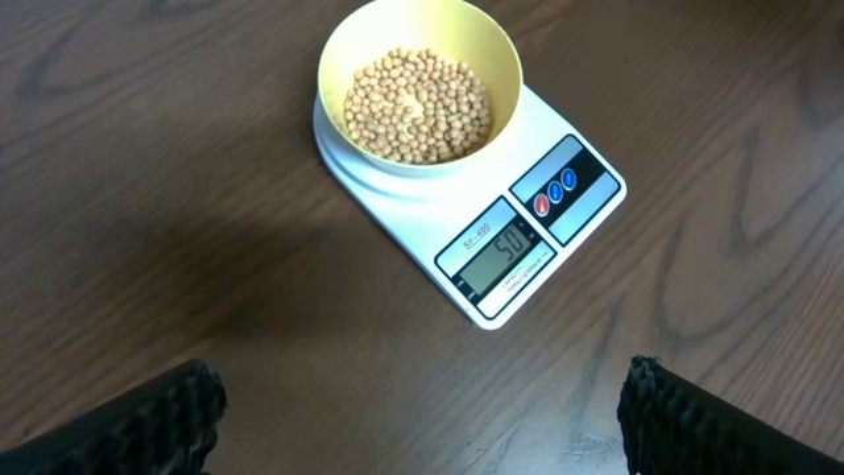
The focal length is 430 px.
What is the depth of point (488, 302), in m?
0.28
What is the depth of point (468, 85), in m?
0.29
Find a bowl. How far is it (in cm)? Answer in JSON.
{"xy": [446, 25], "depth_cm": 28.8}
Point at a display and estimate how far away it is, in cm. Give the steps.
Position in the image: (508, 246)
Edges: (469, 284), (522, 234)
Apparent span = √((522 − 469)² + (284 − 234)²) = 73 px
Physical span ≈ 5.0 cm
Distance from the camera = focal length × physical span / apparent span = 430 × 5.0 / 73 = 29.5 cm
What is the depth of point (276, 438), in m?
0.26
